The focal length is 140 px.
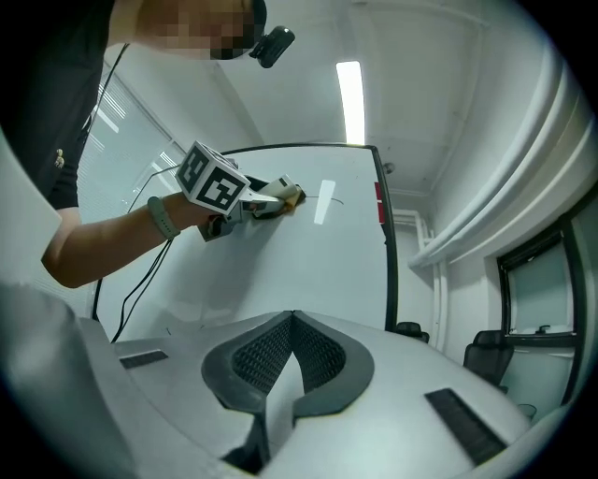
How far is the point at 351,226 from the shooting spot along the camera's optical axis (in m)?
0.269

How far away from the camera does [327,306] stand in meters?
0.214

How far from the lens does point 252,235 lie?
0.299 meters

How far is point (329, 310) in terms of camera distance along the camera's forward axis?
21.1 centimetres

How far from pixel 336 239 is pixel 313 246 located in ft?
0.152

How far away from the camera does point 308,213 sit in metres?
0.303

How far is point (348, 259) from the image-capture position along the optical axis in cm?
24.2

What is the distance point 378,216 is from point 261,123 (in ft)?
7.947

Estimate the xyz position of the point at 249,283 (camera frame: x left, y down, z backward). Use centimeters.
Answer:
(9.1, 9.2, -25.3)

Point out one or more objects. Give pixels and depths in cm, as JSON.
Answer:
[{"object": "whiteboard", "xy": [308, 253], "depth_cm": 26.2}]

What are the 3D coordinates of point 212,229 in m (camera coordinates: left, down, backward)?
(0.160, -0.011, -0.241)

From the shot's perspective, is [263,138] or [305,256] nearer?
[305,256]

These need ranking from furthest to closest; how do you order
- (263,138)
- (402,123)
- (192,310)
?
(263,138) → (402,123) → (192,310)

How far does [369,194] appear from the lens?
297mm

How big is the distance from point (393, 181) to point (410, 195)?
0.624m

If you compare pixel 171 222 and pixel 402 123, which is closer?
pixel 171 222

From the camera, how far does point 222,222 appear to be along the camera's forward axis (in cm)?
23.4

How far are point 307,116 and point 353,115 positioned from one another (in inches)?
32.48
